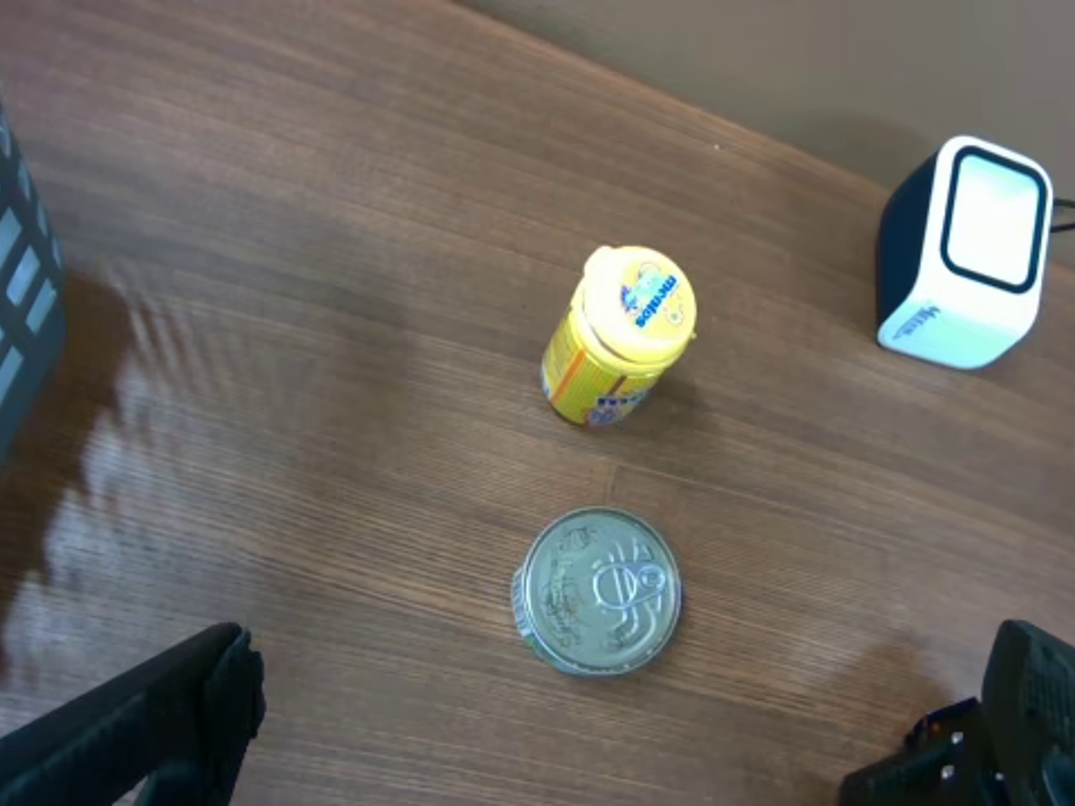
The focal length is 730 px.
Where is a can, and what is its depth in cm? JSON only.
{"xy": [625, 332], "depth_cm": 31.1}
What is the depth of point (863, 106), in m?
0.510
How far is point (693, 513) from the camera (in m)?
0.395
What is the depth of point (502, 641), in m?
0.340
